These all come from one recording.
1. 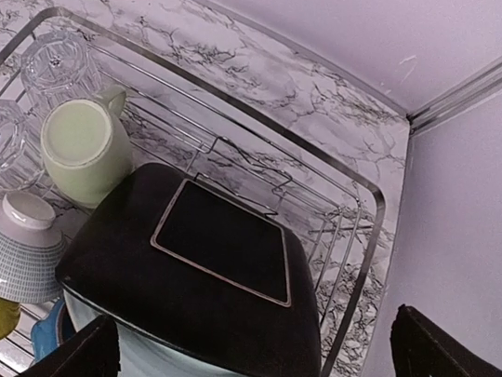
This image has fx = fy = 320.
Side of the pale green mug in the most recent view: left.
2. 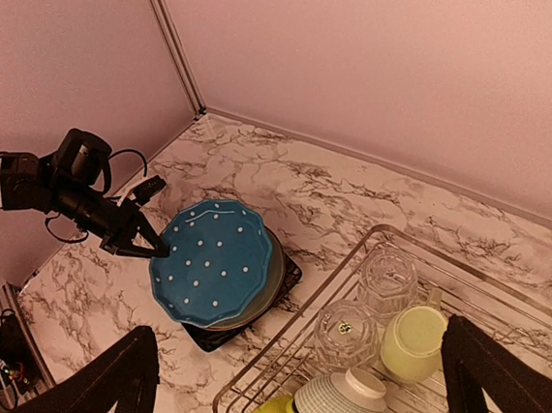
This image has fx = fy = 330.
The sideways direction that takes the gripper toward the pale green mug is right.
